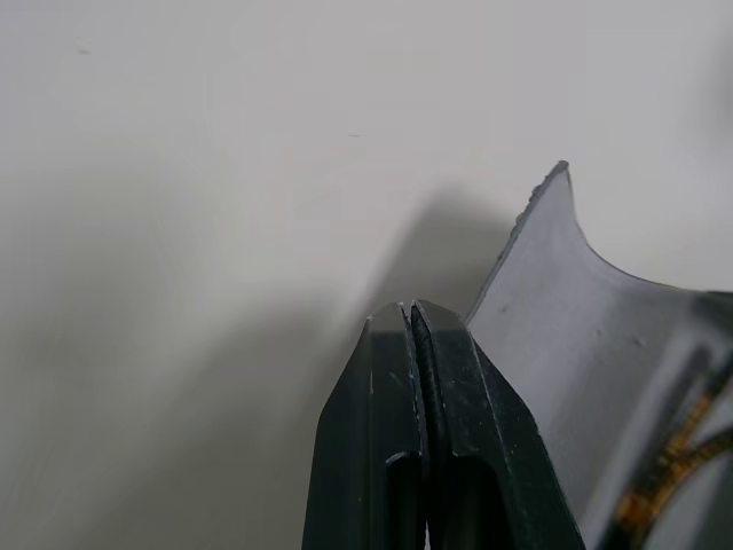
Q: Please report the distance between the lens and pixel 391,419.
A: 6.1 centimeters
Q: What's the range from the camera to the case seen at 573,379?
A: 12.3 centimeters
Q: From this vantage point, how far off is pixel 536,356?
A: 12.1 centimeters
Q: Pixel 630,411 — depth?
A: 12.4 centimeters
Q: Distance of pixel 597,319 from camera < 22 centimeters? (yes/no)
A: yes
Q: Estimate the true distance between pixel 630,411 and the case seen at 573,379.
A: 2.0 centimeters
